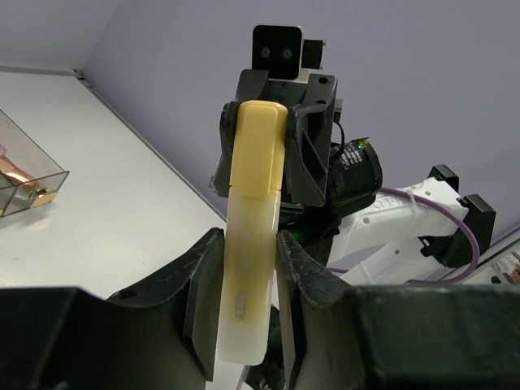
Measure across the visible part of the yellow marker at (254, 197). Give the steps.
Actual size ≈ 11.9 cm
Opposite edges: (239, 363), (263, 101)
Size in pixels = √((263 − 239)² + (363 − 101)²) = 263 px
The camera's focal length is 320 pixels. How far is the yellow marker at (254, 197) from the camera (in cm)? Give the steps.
Depth = focal length × actual size ÷ size in pixels = 320 × 11.9 ÷ 263 = 14.5 cm
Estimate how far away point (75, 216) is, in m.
0.49
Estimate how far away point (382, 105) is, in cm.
68.4
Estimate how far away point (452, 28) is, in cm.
61.4
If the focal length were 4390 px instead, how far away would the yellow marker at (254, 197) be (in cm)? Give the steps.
Depth = focal length × actual size ÷ size in pixels = 4390 × 11.9 ÷ 263 = 198.6 cm
